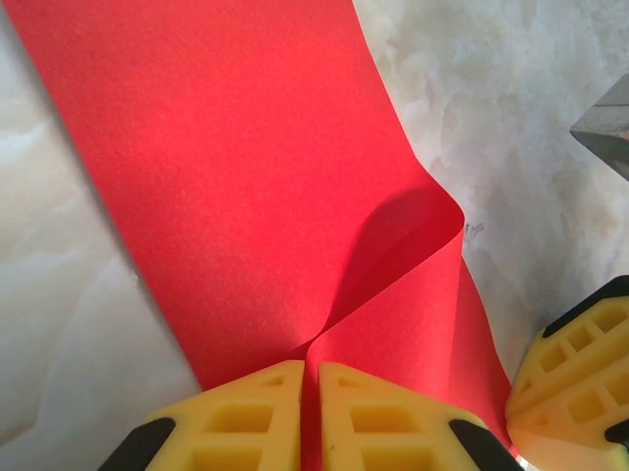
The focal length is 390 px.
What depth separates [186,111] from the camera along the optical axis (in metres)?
0.089

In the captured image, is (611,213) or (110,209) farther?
(611,213)

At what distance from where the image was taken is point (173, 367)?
83 millimetres

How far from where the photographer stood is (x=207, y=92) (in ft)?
0.305

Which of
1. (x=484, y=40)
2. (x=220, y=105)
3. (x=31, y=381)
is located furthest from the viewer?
(x=484, y=40)

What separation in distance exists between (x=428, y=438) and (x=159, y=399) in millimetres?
54

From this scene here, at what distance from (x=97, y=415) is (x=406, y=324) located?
0.082 m

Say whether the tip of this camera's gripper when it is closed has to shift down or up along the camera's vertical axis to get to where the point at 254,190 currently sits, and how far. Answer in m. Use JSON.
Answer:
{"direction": "up", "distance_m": 0.046}

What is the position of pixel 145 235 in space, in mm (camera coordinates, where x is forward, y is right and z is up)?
(82, -35, 1)

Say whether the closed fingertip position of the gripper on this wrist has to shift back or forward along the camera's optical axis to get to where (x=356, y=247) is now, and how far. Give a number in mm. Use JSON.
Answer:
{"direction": "forward", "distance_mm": 19}

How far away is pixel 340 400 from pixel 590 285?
0.182m

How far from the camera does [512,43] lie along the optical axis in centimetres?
18.0

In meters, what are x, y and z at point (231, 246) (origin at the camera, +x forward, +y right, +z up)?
(0.092, -0.018, -0.002)

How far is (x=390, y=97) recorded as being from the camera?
13.0 centimetres

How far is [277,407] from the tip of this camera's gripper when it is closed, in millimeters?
27

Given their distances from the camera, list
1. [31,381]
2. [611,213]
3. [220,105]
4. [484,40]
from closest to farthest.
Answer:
1. [31,381]
2. [220,105]
3. [484,40]
4. [611,213]

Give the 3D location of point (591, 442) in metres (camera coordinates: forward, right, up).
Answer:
(0.104, 0.077, -0.055)

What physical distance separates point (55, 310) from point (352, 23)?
11.6 centimetres

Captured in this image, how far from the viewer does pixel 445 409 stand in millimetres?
67

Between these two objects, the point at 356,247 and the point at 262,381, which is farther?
the point at 356,247

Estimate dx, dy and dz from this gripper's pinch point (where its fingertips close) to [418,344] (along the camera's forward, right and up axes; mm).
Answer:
(24, 33, 2)

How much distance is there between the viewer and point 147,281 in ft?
0.267

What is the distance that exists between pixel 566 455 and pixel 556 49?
199mm

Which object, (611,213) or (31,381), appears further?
(611,213)

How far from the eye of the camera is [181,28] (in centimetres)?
9.2

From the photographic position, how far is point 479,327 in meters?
0.138

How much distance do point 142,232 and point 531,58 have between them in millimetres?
200
